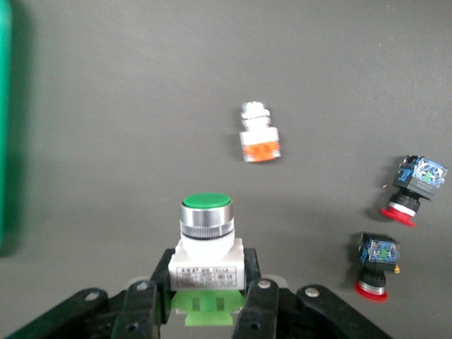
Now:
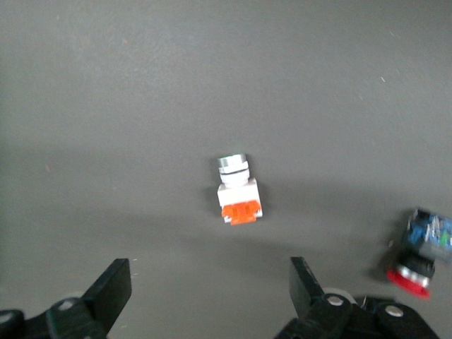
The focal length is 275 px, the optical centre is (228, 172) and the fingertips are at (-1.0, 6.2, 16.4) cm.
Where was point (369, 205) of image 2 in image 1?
[367, 152]
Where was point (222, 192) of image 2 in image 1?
[247, 133]
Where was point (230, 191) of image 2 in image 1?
[253, 132]
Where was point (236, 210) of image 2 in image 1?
[258, 149]
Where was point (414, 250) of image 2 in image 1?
[403, 186]
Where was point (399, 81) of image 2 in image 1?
[393, 47]
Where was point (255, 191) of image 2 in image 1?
[275, 133]
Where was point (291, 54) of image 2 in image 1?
[304, 22]
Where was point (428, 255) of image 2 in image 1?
[415, 189]
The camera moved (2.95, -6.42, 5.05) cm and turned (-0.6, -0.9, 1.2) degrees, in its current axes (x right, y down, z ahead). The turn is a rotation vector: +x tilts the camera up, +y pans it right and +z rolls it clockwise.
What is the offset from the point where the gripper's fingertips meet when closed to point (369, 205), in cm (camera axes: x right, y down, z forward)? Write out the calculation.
Same point in image 1: (367, 152)
Lens distortion: small
With the camera's turn undone = (367, 152) rotated by (0.6, 0.9, -1.2) degrees = (372, 146)
Disparity in y = 146 − 205 = -59 px
Pixels from centre = 146 − 172 = -26 px
Depth = (focal length × move down − pixels from centre × move ahead) / disparity = (275 × (-6.42) − (-26) × 5.05) / (-59) = (-1765.5 − (-131.3)) / (-59) = -1634.2 / (-59) = 27.7 cm
Right of the camera ≈ 14.4 cm
Down from the camera ≈ 3.4 cm
From the fingertips = (right, down, depth) − fingertips = (14.4, 3.4, 27.7) − (-1.0, 6.2, 16.4) = (15.4, -2.8, 11.3) cm
Between the fingers? no
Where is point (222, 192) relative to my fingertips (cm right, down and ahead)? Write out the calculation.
Same point in image 1: (247, 133)
Lens distortion: small
With the camera's turn undone = (247, 133) rotated by (0.6, 0.9, -1.2) degrees = (251, 130)
Disparity in y = 130 − 192 = -62 px
Pixels from centre = 130 − 172 = -42 px
Depth = (focal length × move down − pixels from centre × move ahead) / disparity = (275 × (-6.42) − (-42) × 5.05) / (-62) = (-1765.5 − (-212.1)) / (-62) = -1553.4 / (-62) = 25.1 cm
Right of the camera = (x − centre x) × depth / focal length = (222 − 228) × 25.1 / 275 = -0.5 cm
Down from the camera = (y − centre y) × depth / focal length = (192 − 172) × 25.1 / 275 = 1.8 cm
From the fingertips = (right, down, depth) − fingertips = (-0.5, 1.8, 25.1) − (-1.0, 6.2, 16.4) = (0.5, -4.4, 8.7) cm
Between the fingers? no
